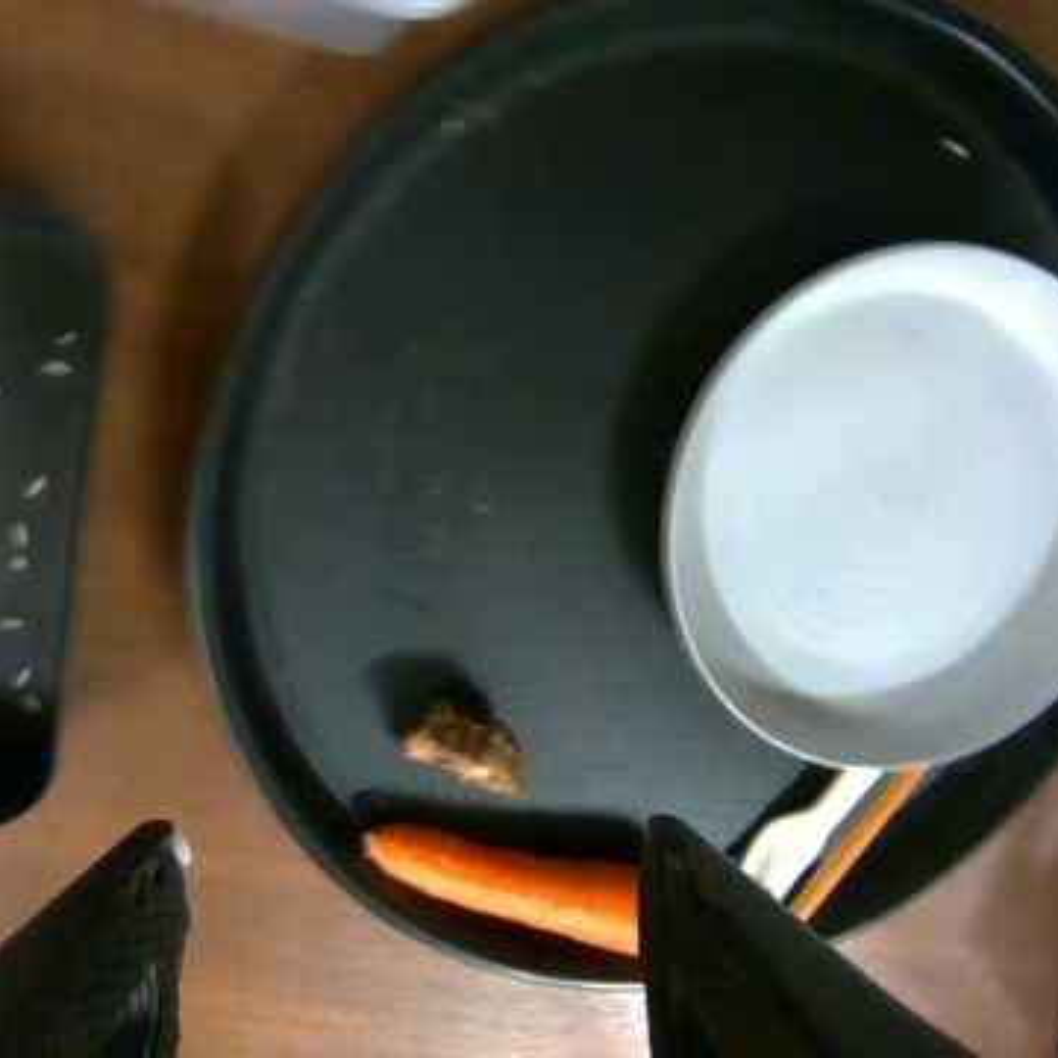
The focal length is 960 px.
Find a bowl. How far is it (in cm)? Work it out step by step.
Location: (909, 498)
Endpoints: (911, 245), (911, 765)
Apparent size = 765 - 245 = 520 px
Real size ≈ 19.4 cm
Depth = focal length · real size / apparent size = 960 · 19.4 / 520 = 35.8 cm
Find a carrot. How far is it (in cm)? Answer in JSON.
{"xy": [571, 897], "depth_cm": 34.5}
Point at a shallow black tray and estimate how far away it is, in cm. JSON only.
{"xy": [662, 151], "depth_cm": 30.7}
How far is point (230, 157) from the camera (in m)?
0.29
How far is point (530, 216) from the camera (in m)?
0.30
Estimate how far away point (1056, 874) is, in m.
0.42
